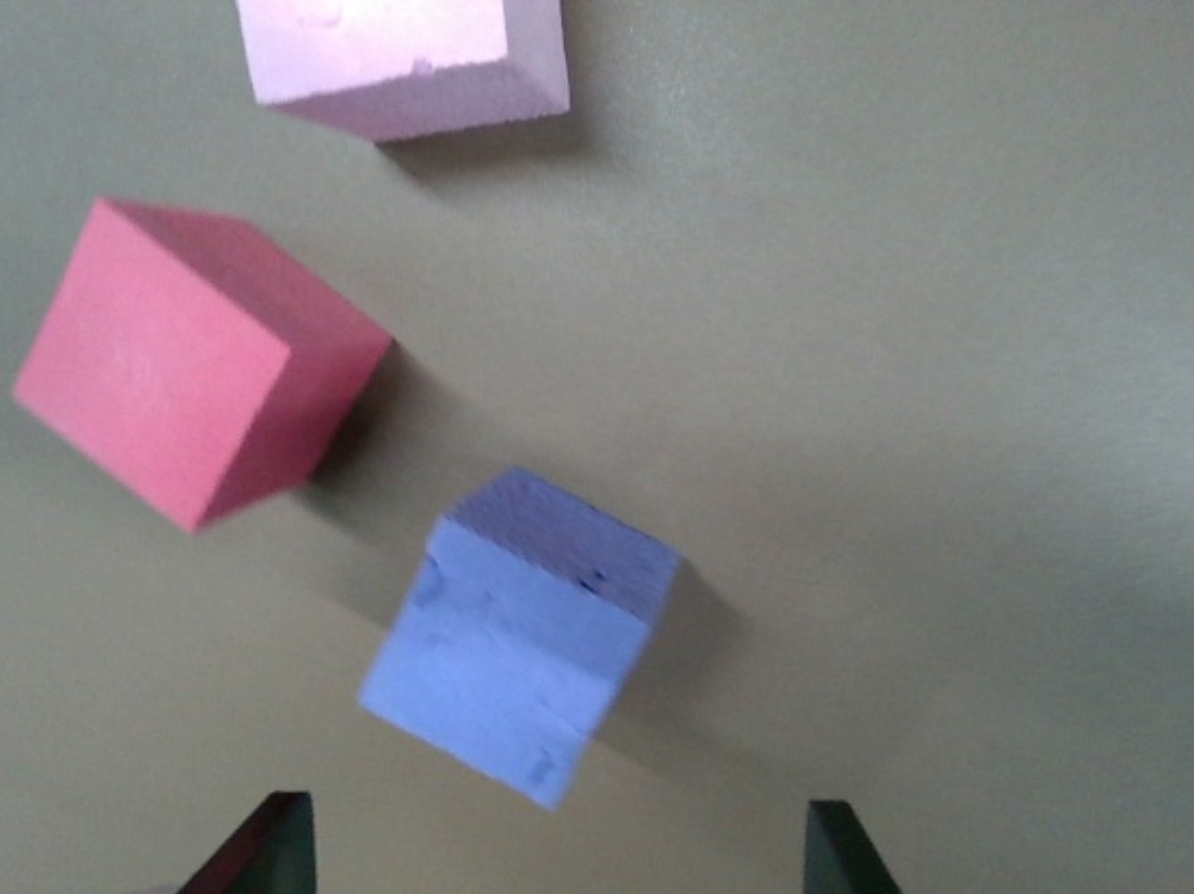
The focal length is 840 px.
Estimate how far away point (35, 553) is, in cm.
29.9
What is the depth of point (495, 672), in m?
0.213
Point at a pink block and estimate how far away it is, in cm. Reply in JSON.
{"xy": [402, 52], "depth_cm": 17.7}
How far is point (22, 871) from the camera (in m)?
0.342
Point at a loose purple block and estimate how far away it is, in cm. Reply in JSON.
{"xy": [523, 635], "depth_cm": 20.9}
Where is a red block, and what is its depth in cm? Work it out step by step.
Position in the image: (186, 357)
Opposite edges: (68, 263), (320, 457)
Size in the image = √((320 − 68)² + (457 − 263)²) = 318 px
True size ≈ 8.3 cm
Distance = focal length × true size ÷ size in the image = 840 × 8.3 ÷ 318 = 21.9 cm
